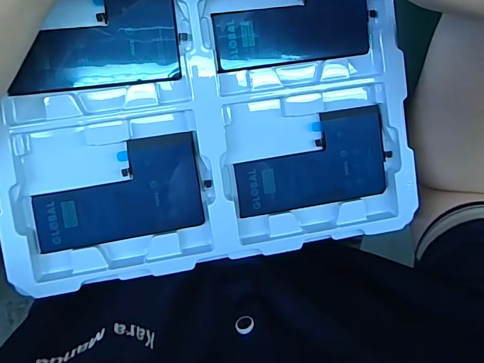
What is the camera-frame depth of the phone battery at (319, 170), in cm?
28.1
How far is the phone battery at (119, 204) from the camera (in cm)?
26.3
